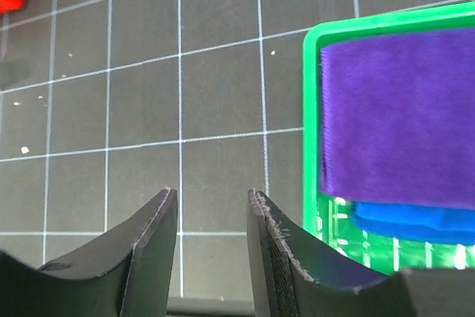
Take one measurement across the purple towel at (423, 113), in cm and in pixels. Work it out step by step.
Physical span ≈ 14.3 cm
Endpoints: (423, 32), (423, 205)
Span in pixels = 205 − 32 = 173 px
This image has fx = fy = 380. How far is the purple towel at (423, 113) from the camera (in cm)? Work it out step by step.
Distance from the camera = focal length × physical span ÷ span in pixels = 380 × 14.3 ÷ 173 = 31.4 cm
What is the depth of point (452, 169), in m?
0.295
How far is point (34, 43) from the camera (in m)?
0.575
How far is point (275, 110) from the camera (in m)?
0.414
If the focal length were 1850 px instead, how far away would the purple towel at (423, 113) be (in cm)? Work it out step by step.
Distance from the camera = focal length × physical span ÷ span in pixels = 1850 × 14.3 ÷ 173 = 152.9 cm
